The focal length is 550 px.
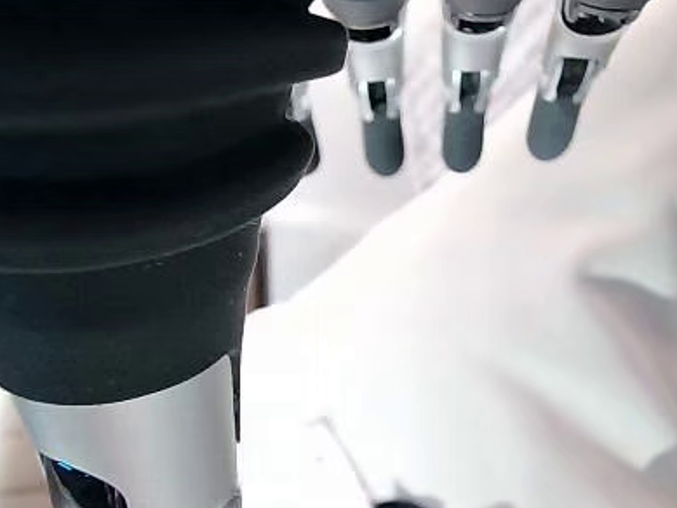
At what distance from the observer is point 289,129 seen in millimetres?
74

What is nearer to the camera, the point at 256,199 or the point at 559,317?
the point at 256,199

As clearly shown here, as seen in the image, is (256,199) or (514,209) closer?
(256,199)

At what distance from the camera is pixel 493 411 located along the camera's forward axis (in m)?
0.34

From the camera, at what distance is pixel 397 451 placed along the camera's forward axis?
373mm

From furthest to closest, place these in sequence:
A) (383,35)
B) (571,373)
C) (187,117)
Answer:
(571,373) > (383,35) > (187,117)

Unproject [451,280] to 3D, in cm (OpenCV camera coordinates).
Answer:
(7.9, 1.9, 37.5)

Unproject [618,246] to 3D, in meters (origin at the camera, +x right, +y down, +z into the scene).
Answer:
(0.189, -0.005, 0.360)

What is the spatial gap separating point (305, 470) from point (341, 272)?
16.9cm

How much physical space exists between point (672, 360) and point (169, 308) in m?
0.38

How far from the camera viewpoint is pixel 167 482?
81 millimetres

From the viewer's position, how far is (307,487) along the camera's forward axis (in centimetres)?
44.2

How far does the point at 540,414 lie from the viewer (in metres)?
0.33

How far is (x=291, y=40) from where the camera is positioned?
0.06 metres

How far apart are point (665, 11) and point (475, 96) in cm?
31.3

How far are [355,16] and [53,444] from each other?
110mm

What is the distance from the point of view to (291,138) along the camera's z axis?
0.07 m

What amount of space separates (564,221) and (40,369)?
350 millimetres

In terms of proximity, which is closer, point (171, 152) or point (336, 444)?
point (171, 152)

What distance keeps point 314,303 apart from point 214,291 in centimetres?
41.7

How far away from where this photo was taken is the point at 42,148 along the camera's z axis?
5.6cm

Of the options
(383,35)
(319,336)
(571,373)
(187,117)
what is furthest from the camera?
(319,336)

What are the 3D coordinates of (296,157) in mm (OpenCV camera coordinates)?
(-5, -12, 73)
